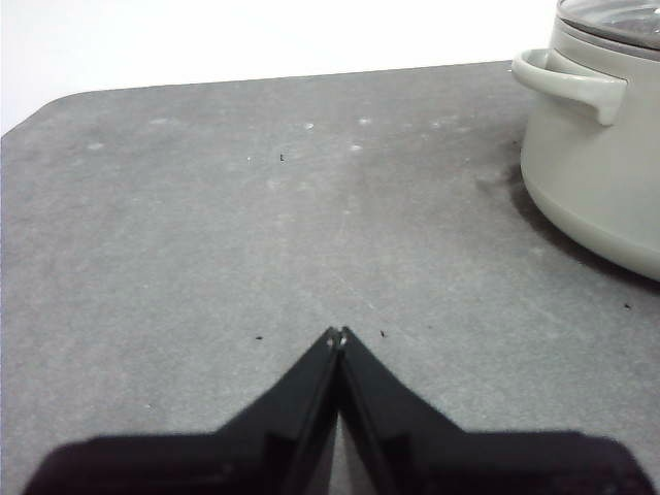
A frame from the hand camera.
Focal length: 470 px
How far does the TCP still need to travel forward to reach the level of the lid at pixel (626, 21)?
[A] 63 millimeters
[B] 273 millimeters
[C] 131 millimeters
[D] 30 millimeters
B
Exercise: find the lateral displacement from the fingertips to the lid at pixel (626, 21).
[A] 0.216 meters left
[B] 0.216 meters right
B
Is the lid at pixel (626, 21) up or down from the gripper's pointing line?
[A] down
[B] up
B
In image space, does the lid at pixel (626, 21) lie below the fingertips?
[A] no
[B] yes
A
